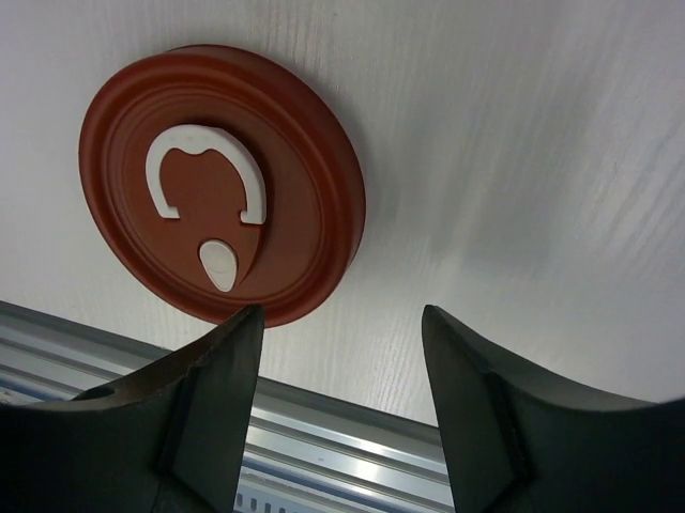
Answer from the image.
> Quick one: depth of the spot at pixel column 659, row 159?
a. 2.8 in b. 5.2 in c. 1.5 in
b
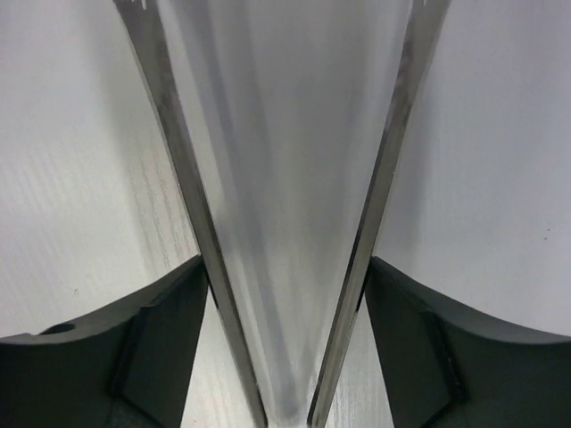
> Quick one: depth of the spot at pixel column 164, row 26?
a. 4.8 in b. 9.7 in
a
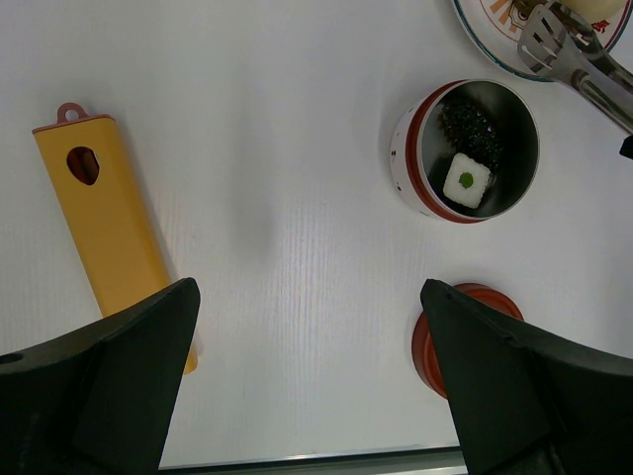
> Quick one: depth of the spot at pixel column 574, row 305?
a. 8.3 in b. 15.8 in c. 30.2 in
b
